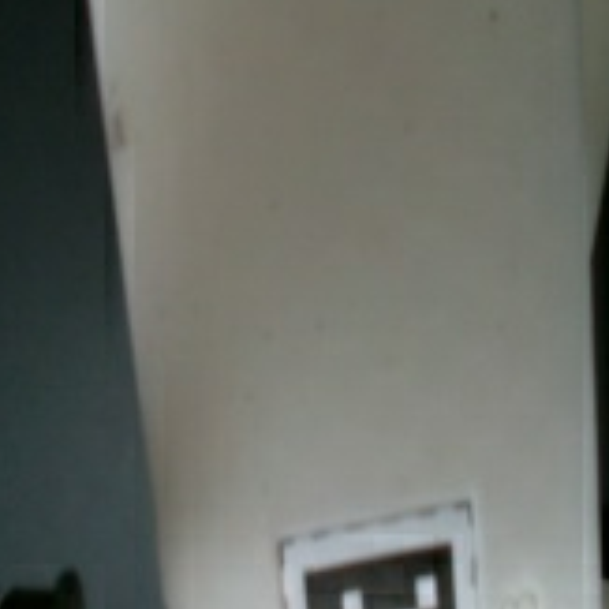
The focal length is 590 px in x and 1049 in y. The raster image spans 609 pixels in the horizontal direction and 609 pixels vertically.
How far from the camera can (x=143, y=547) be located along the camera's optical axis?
278 mm

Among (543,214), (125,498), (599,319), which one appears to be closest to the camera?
(543,214)

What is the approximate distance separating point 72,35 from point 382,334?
0.720ft

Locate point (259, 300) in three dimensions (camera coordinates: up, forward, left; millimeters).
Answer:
(0, 76, 6)

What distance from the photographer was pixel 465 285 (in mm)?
72

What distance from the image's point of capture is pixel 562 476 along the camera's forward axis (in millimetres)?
72

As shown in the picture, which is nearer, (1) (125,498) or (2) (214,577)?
(2) (214,577)

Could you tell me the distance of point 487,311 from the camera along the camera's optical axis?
2.82 inches

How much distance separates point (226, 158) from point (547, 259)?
40 millimetres

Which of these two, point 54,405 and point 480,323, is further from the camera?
point 54,405

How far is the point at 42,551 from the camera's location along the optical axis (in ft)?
0.95

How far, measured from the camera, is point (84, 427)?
0.28 meters

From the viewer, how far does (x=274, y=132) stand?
7.3cm

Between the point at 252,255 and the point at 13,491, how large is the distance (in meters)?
0.26

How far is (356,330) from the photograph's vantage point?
0.07m

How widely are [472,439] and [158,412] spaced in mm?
41

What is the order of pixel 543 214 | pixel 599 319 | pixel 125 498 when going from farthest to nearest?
1. pixel 125 498
2. pixel 599 319
3. pixel 543 214

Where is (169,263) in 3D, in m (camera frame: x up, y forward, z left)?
(0.003, 0.077, 0.017)

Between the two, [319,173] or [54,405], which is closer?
[319,173]

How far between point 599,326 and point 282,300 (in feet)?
0.64

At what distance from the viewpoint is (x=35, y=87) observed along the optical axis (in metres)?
0.26

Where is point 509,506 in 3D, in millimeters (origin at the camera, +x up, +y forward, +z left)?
(-15, 74, -26)

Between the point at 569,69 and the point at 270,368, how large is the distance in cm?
4.2
